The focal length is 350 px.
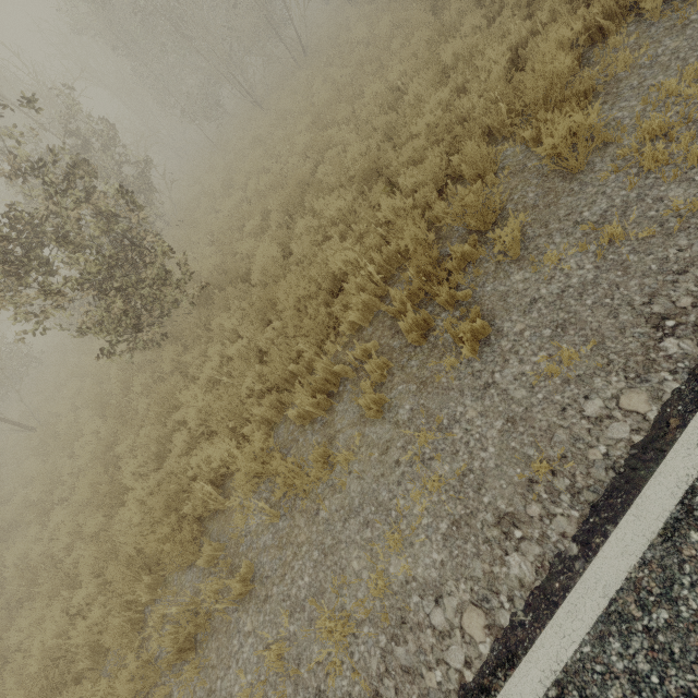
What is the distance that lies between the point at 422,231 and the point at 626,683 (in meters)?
4.37

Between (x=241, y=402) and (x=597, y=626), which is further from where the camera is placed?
(x=241, y=402)

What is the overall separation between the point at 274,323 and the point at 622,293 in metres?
4.84

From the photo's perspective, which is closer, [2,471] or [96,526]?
[96,526]

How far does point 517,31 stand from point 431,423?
703 cm

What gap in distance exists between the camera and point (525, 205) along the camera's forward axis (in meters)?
4.23

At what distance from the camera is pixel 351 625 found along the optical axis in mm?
3014

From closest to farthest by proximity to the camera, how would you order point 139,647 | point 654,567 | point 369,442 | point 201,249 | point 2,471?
point 654,567, point 369,442, point 139,647, point 201,249, point 2,471

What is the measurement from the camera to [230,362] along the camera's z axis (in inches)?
257

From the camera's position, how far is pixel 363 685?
2689mm

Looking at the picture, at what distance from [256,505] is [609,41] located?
7.63 meters

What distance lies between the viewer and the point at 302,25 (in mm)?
24875

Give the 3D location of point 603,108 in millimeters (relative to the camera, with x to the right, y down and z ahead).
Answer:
(3104, -2931, 4254)

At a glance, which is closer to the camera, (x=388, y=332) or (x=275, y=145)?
(x=388, y=332)

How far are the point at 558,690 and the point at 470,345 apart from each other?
2.51m

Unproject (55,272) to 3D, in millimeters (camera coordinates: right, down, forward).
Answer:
(-5267, -1378, 6254)

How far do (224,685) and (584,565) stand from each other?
357cm

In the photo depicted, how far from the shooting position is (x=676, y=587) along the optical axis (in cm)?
193

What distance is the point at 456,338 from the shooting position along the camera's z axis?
12.1 ft

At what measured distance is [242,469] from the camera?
385 cm

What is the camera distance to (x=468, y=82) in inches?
259

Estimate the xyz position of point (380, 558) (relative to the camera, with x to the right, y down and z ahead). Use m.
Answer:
(0.28, 1.90, 3.15)

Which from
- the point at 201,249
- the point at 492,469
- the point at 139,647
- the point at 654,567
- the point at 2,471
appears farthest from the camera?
the point at 2,471
